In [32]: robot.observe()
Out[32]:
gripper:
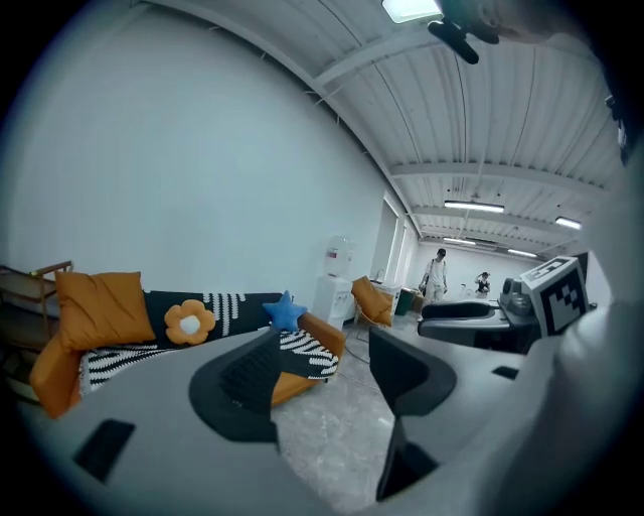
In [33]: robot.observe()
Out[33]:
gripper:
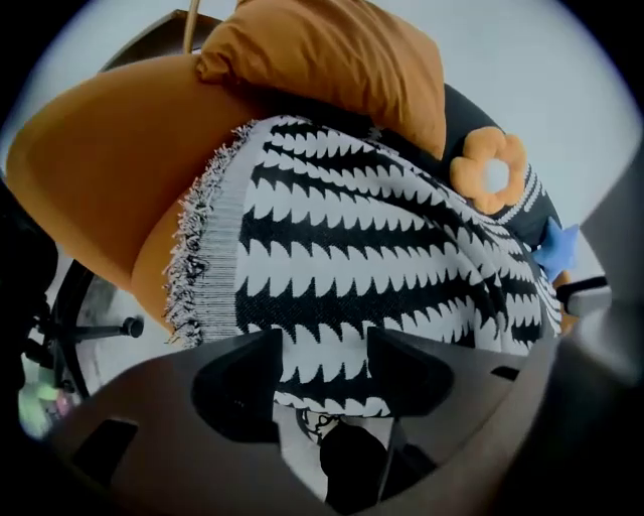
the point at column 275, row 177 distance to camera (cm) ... 15.1
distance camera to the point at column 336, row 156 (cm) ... 19.0
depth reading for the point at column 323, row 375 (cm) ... 10.0
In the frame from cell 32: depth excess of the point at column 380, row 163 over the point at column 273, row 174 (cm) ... 90.0
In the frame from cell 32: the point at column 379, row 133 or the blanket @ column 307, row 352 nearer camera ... blanket @ column 307, row 352
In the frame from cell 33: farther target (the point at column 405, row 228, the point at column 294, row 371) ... point at column 405, row 228
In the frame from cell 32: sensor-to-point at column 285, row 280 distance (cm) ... 130.9
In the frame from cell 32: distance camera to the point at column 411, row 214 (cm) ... 357.8
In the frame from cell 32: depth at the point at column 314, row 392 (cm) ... 88.7
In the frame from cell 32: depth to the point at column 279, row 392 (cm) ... 58.4
